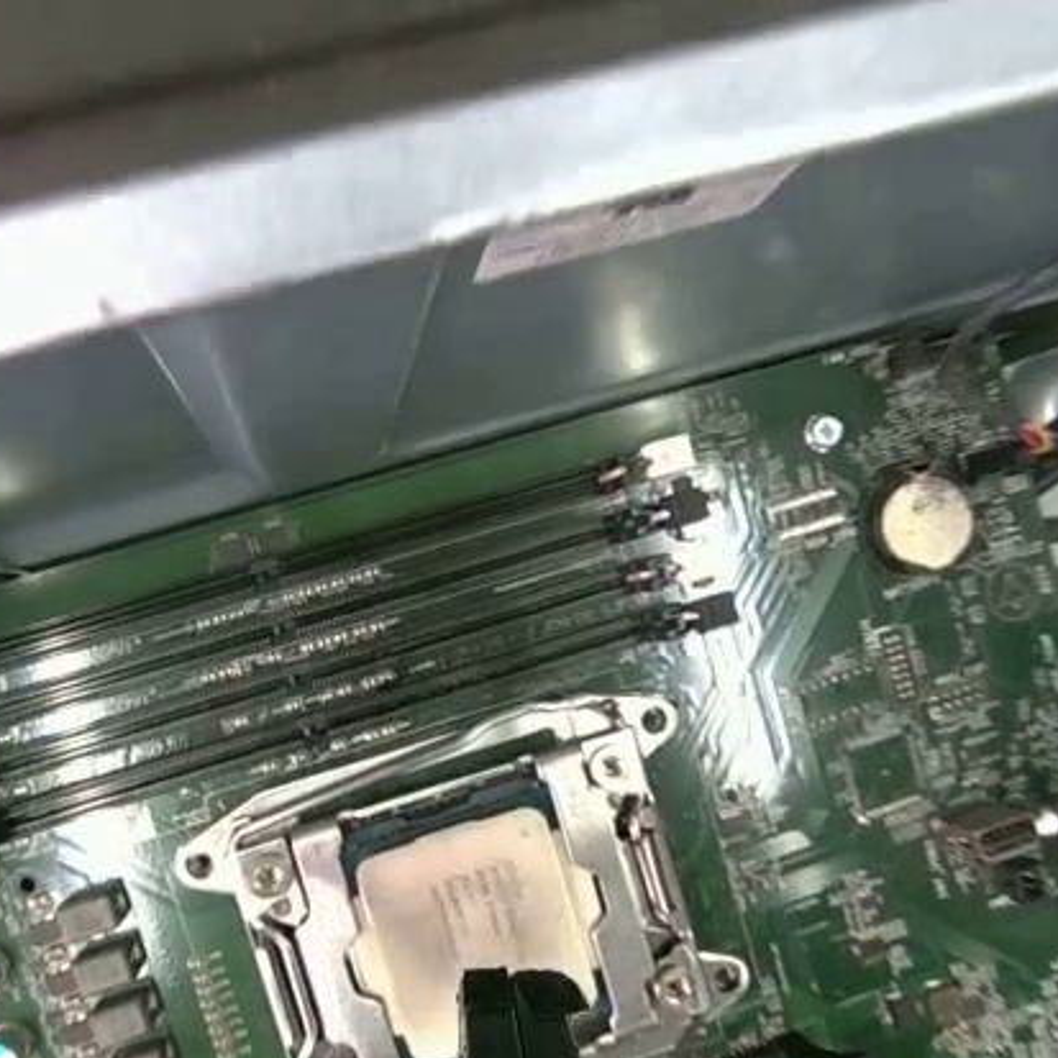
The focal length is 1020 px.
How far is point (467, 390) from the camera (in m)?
0.155
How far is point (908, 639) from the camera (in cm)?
21.4
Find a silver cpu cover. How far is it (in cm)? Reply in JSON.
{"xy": [526, 859], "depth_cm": 19.6}
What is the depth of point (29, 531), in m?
0.178
